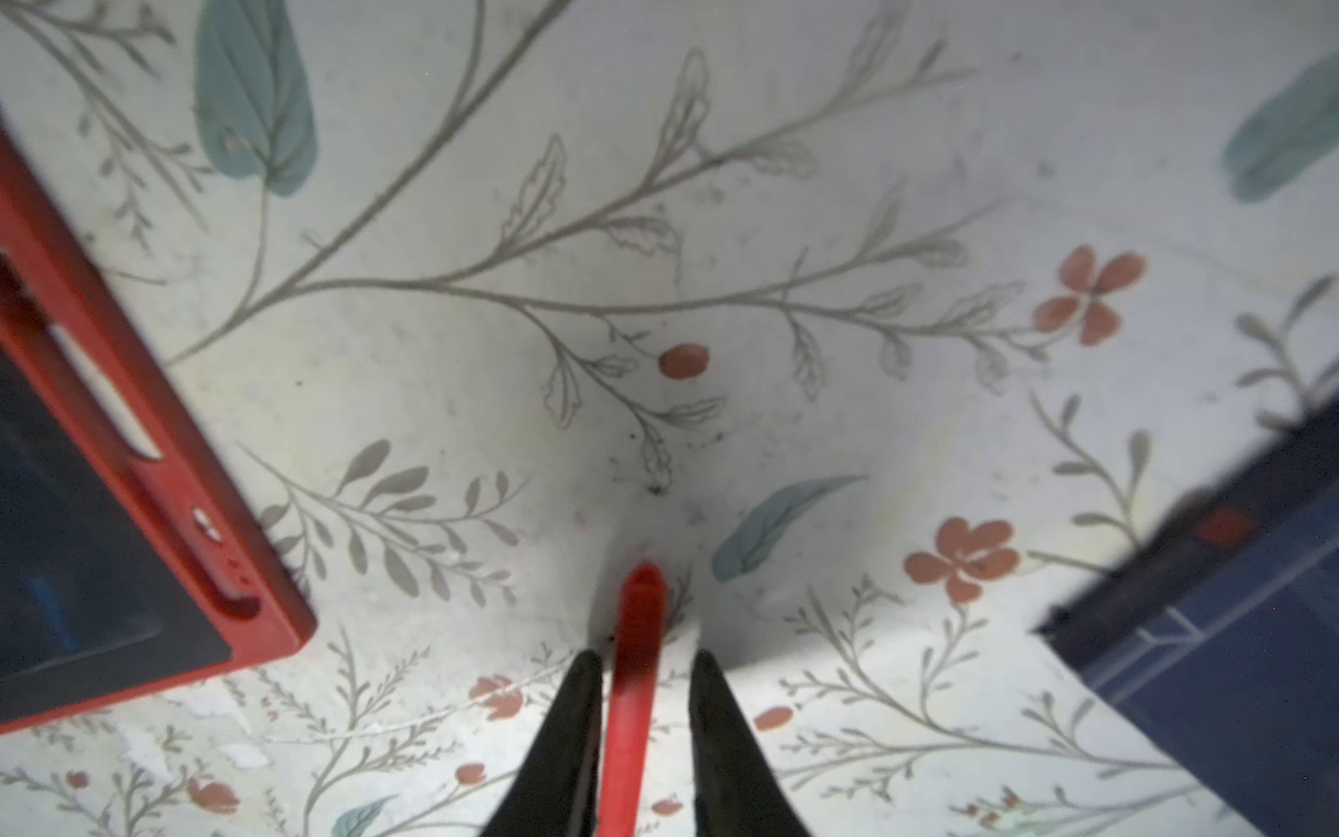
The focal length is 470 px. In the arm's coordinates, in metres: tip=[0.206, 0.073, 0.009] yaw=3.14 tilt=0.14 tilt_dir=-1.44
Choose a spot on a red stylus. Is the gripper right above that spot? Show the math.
Red stylus: pixel (644, 600)
Where the gripper would land: (651, 678)
Gap right in the picture ≈ -0.002 m
Gap up in the picture ≈ 0.019 m
Picture right, in the arm's axes = (cos(yaw), sin(yaw)) = (cos(3.14), sin(3.14)) = (-1.000, 0.002)
Picture up, in the arm's axes = (-sin(yaw), cos(yaw)) = (-0.002, -1.000)
Move = gap right · picture right + gap up · picture up = -0.002 · (-1.000, 0.002) + 0.019 · (-0.002, -1.000) = (0.002, -0.019) m
New position = tip + move = (0.206, 0.073) + (0.002, -0.019) = (0.208, 0.054) m
Distance to move = √(0.002² + (-0.019)²) = 0.019 m
Lined up (within 0.02 m)? 0.019 < 0.02, so yes
